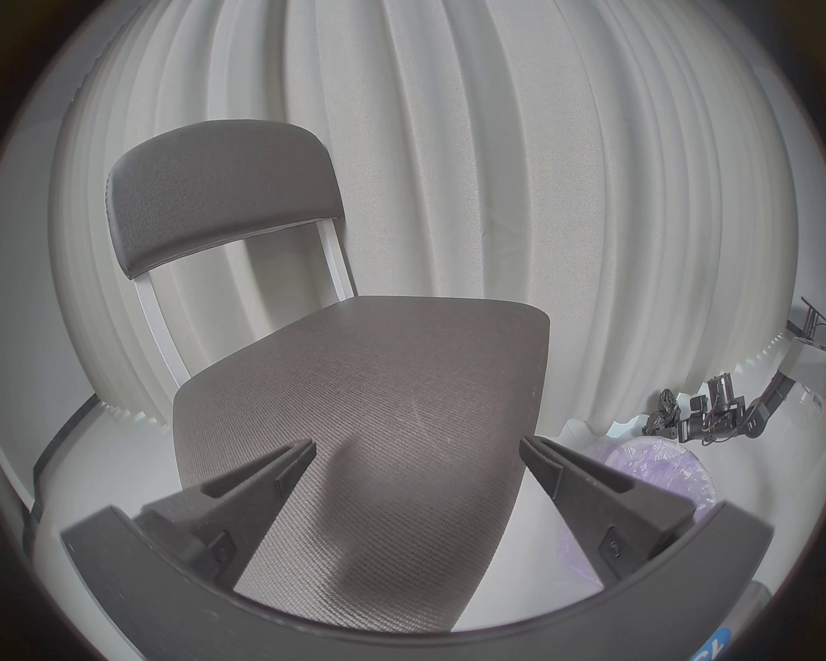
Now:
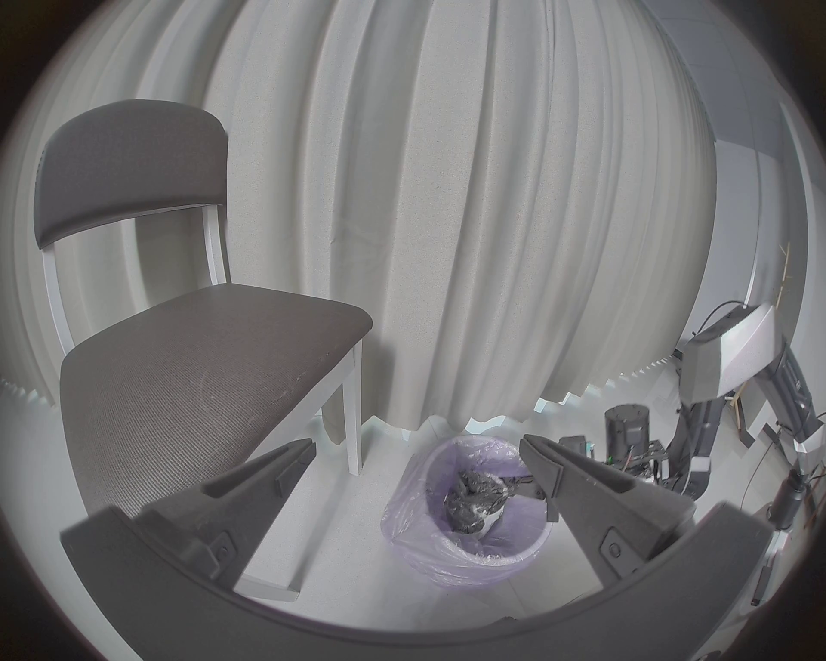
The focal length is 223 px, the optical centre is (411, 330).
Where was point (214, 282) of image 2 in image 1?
[342, 297]
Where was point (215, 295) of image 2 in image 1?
[354, 309]
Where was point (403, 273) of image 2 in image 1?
[547, 262]
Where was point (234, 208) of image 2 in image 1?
[353, 218]
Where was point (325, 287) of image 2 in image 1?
[478, 286]
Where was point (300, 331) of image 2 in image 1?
[496, 336]
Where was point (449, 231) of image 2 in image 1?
[593, 209]
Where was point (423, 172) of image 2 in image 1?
[550, 150]
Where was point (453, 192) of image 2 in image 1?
[588, 166]
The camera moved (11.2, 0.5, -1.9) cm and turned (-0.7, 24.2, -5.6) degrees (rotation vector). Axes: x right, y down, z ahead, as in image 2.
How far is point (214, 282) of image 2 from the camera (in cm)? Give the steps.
Match in image 1: (342, 297)
Lens distortion: too large to triangulate
Depth ≈ 38.6 cm
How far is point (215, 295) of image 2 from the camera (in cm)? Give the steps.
Match in image 1: (354, 309)
Lens distortion: too large to triangulate
Depth ≈ 30.9 cm
